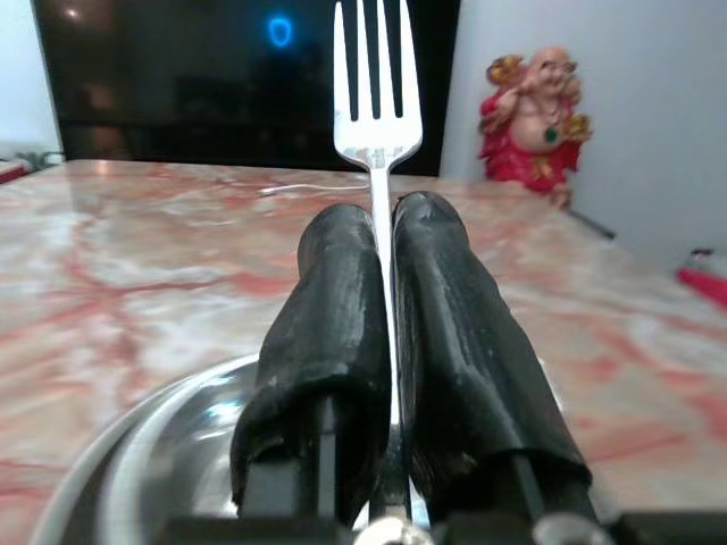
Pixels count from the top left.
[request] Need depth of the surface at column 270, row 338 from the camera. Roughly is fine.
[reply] 7 centimeters.
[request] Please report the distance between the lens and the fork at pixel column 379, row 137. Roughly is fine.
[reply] 12 centimeters.
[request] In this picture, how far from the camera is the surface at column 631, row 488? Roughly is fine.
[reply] 24 centimeters.
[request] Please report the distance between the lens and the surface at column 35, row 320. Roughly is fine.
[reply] 35 centimeters.
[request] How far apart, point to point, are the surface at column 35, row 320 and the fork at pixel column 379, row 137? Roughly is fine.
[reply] 35 centimeters.
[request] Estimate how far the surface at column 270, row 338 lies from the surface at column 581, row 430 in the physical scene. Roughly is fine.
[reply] 27 centimeters.
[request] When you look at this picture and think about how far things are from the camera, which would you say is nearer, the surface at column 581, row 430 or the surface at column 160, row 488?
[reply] The surface at column 160, row 488.
